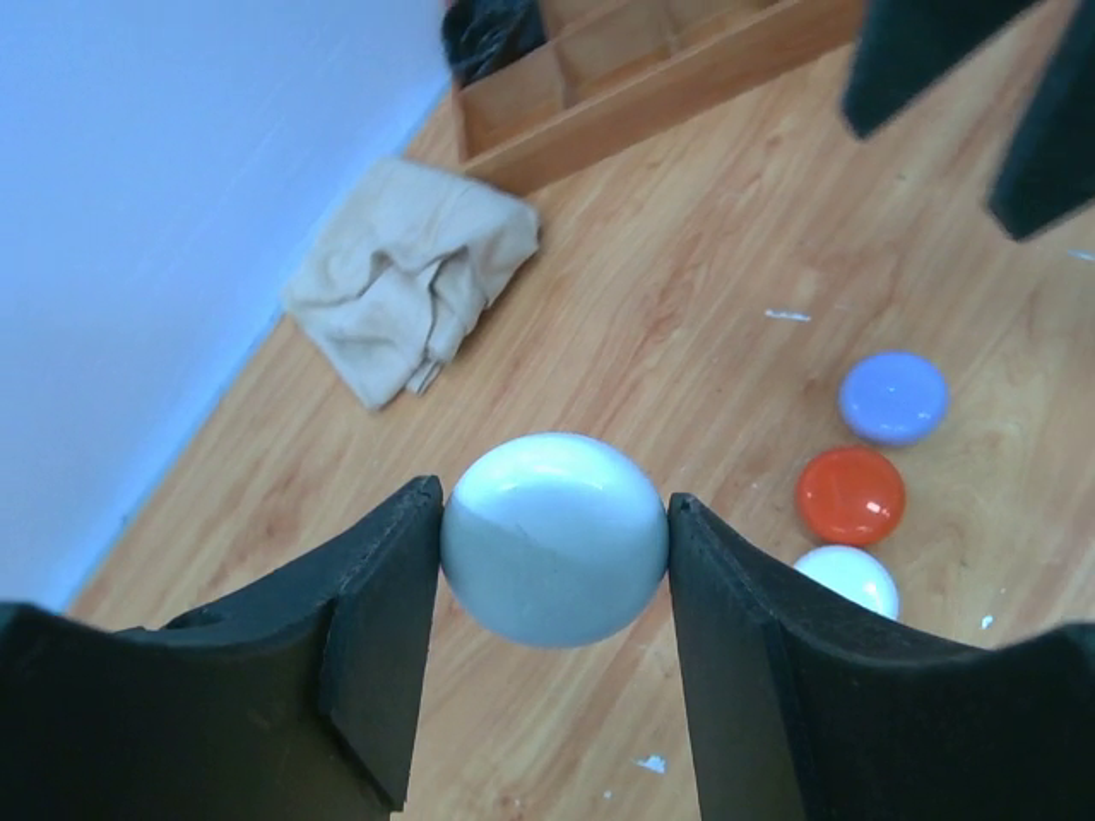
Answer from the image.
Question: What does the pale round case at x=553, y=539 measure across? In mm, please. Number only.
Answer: 46

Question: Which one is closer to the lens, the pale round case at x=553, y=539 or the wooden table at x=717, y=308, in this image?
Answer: pale round case

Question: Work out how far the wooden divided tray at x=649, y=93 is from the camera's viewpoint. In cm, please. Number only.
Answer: 45.9

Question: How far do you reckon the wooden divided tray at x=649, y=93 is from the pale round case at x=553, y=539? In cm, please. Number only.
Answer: 41.5

